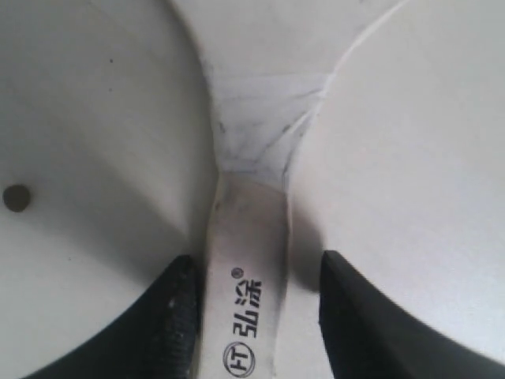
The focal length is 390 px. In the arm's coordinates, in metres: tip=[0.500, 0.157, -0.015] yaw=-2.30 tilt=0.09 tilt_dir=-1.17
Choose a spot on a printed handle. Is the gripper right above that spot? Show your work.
Printed handle: pixel (248, 268)
Going straight down, the gripper lands at: (255, 283)
Gap right in the image ≈ -0.002 m
Gap up in the image ≈ 0.009 m
Image right, in the arm's axes = (cos(yaw), sin(yaw)) = (cos(-2.30), sin(-2.30)) = (-0.666, -0.746)
Image up, in the arm's axes = (-sin(yaw), cos(yaw)) = (0.746, -0.666)
Move = gap right · image right + gap up · image up = -0.002 · (-0.666, -0.746) + 0.009 · (0.746, -0.666) = (0.008, -0.005) m
Target = tip + move = (0.500, 0.157) + (0.008, -0.005) = (0.508, 0.152) m
Distance to move = √(0.008² + (-0.005)²) = 0.009 m
Lined up (within 0.02 m)? 0.009 < 0.02, so yes
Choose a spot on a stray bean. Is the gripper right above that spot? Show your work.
Stray bean: pixel (16, 198)
Going straight down, the gripper lands at: (255, 283)
Gap right in the image ≈ -0.069 m
Gap up in the image ≈ 0.027 m
Image right, in the arm's axes = (cos(yaw), sin(yaw)) = (cos(-2.30), sin(-2.30)) = (-0.666, -0.746)
Image up, in the arm's axes = (-sin(yaw), cos(yaw)) = (0.746, -0.666)
Move = gap right · image right + gap up · image up = -0.069 · (-0.666, -0.746) + 0.027 · (0.746, -0.666) = (0.066, 0.033) m
Target = tip + move = (0.500, 0.157) + (0.066, 0.033) = (0.566, 0.190) m
Distance to move = √(0.066² + 0.033²) = 0.074 m
Lined up (within 0.02 m)? 0.074 ≥ 0.02, so no
